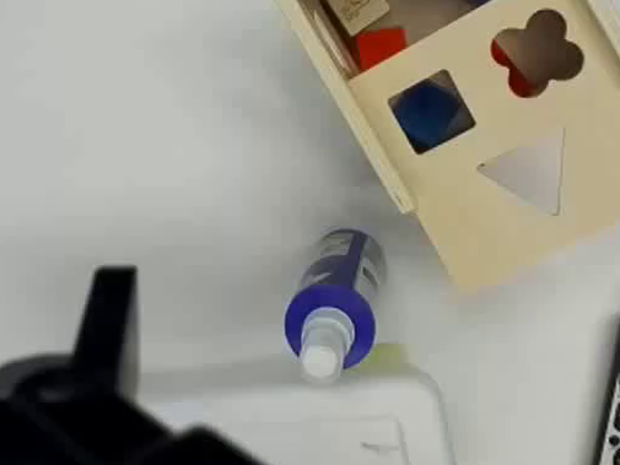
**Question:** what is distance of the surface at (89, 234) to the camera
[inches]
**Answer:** 26.2 inches

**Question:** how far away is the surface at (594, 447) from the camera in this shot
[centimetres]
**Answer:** 65.5 centimetres

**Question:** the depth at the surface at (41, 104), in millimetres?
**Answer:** 649 millimetres

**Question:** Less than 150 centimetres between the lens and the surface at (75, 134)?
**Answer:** Yes

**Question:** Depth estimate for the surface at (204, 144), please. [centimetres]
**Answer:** 64.0 centimetres

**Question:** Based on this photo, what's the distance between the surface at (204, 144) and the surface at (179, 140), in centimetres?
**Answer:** 1.8 centimetres

